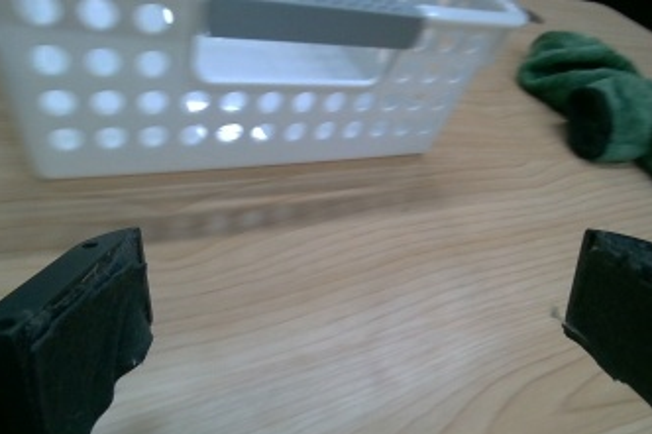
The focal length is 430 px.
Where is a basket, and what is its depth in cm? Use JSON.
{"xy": [234, 89], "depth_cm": 15.9}
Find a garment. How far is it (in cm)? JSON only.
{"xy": [645, 118], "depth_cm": 28.9}
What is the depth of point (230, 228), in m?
0.171
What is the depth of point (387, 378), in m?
0.145
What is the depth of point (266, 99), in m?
0.168
